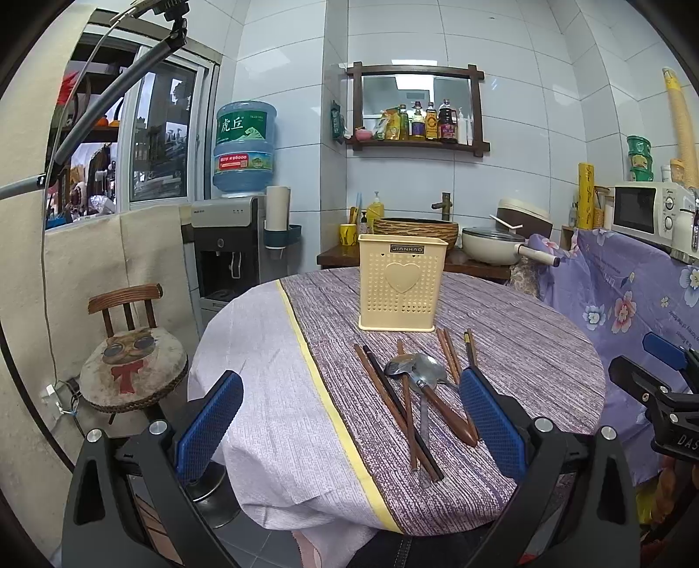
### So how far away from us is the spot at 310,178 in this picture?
1060 mm.

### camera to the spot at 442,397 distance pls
287 mm.

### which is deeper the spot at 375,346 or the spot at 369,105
The spot at 369,105.

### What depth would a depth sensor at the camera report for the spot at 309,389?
301 mm.

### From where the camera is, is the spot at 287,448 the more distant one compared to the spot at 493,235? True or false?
False.

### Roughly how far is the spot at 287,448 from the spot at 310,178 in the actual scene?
1064 mm.

